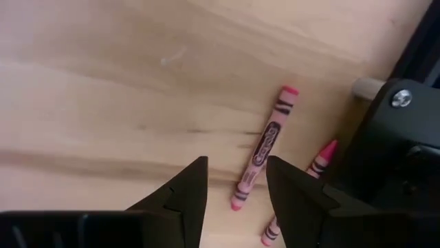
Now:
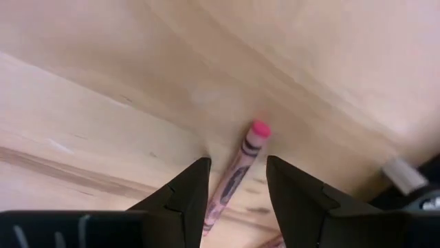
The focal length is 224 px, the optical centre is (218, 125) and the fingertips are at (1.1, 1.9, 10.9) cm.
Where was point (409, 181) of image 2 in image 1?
[375, 89]
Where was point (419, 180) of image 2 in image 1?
[381, 84]
